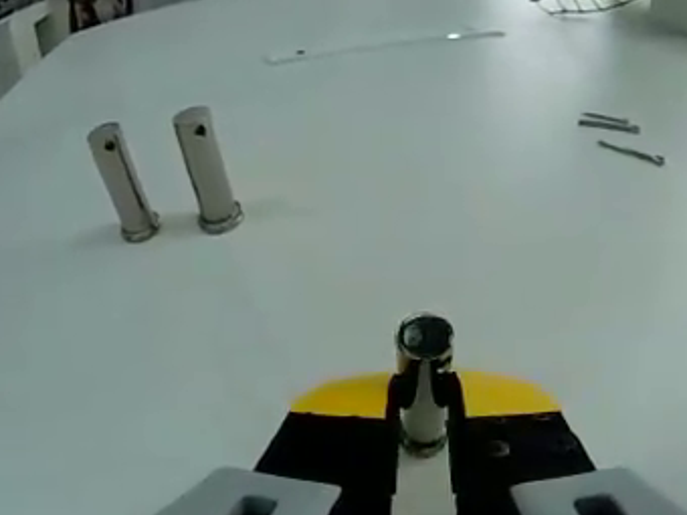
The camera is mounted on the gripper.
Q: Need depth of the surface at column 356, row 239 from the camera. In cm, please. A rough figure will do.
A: 21
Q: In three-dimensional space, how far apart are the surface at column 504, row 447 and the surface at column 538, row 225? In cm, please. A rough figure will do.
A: 16
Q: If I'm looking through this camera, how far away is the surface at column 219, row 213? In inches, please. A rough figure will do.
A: 9
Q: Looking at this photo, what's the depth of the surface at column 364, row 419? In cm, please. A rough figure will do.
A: 9
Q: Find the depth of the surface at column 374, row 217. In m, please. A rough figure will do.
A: 0.22
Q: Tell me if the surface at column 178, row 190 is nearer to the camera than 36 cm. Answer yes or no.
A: yes
